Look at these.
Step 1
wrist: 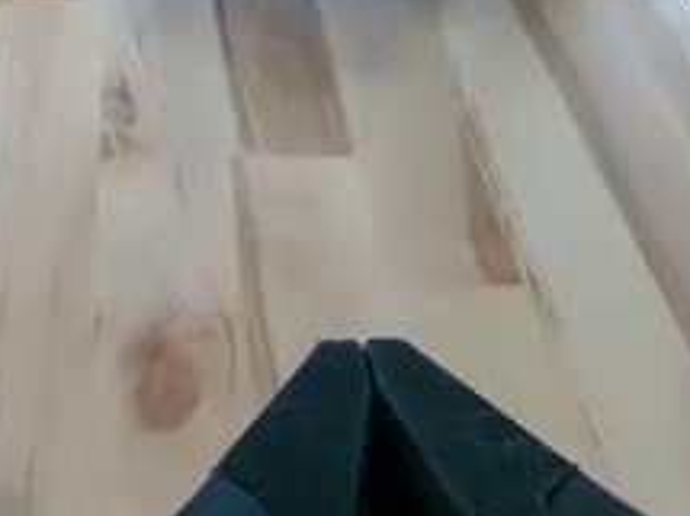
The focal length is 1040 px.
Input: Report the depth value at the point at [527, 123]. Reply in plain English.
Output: The point at [527, 123] has a depth from the camera of 39.3 centimeters.
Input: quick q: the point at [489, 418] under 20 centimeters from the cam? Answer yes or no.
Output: Yes
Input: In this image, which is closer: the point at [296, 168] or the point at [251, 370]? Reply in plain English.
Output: Checking the point at [296, 168] against the point at [251, 370], the one with less depth is the point at [251, 370].
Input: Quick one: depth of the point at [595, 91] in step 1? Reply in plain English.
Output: The camera is separated from the point at [595, 91] in step 1 by 41.4 centimeters.
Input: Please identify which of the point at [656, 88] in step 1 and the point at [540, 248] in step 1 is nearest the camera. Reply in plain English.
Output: Measured from the camera, the closer of the point at [656, 88] in step 1 and the point at [540, 248] in step 1 is the point at [540, 248] in step 1.
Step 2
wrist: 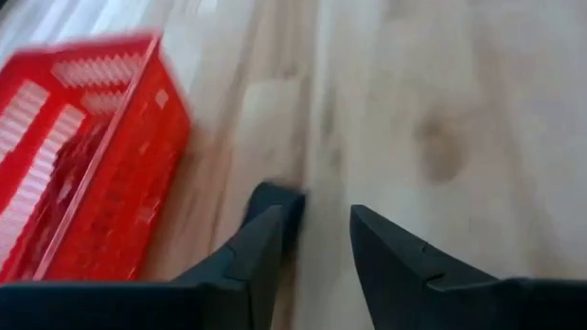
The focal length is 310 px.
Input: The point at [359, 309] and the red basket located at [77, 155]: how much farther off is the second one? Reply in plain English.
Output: Measured from the camera, the red basket located at [77, 155] sits behind the point at [359, 309] by 7.8 centimeters.
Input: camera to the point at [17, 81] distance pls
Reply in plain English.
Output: From the lens, the point at [17, 81] is about 18.2 centimeters away.
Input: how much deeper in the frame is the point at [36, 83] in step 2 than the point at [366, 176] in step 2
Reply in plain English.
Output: Subtracting the depth of the point at [366, 176] in step 2 from that of the point at [36, 83] in step 2 gives 3.9 centimeters.
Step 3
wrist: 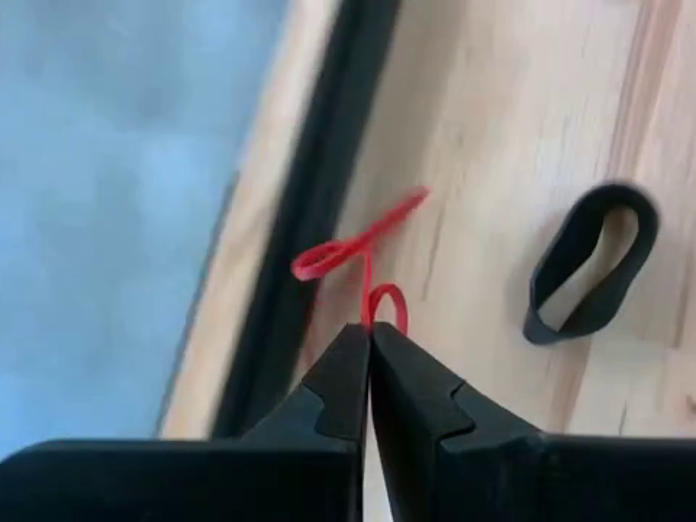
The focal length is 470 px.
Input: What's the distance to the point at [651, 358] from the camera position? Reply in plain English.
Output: Seen from the camera, the point at [651, 358] lies at a depth of 15.3 centimeters.
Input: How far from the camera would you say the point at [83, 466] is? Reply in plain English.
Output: The point at [83, 466] appears at a camera distance of 3.4 centimeters.
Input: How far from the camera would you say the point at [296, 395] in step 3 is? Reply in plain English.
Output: The z-distance from the camera to the point at [296, 395] in step 3 is 7.0 centimeters.
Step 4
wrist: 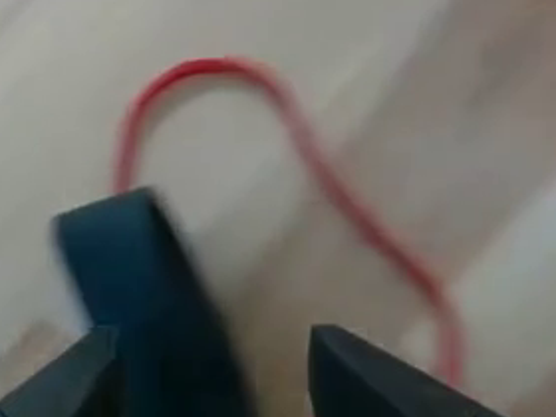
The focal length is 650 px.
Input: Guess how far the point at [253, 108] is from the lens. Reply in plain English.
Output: The estimated depth of the point at [253, 108] from the camera is 14.0 centimeters.
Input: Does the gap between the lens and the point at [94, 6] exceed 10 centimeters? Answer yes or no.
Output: Yes
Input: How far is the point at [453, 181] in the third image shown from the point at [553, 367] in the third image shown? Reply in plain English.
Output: A straight line from the point at [453, 181] in the third image shown to the point at [553, 367] in the third image shown would be 7.1 centimeters long.
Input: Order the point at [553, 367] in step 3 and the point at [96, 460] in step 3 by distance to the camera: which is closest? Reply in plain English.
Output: Of the point at [553, 367] in step 3 and the point at [96, 460] in step 3, the lower depth value goes to the point at [96, 460] in step 3.
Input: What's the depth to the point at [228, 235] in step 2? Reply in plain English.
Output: Measured from the camera, the point at [228, 235] in step 2 is 15.4 centimeters away.
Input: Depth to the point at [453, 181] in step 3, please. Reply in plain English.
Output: Seen from the camera, the point at [453, 181] in step 3 lies at a depth of 16.7 centimeters.
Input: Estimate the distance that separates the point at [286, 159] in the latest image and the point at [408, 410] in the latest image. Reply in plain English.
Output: As the crow flies, the point at [286, 159] in the latest image to the point at [408, 410] in the latest image is 7.2 centimeters.
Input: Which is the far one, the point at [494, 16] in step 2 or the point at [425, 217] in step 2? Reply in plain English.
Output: Of the two, the point at [494, 16] in step 2 and the point at [425, 217] in step 2, the farther is the point at [494, 16] in step 2.
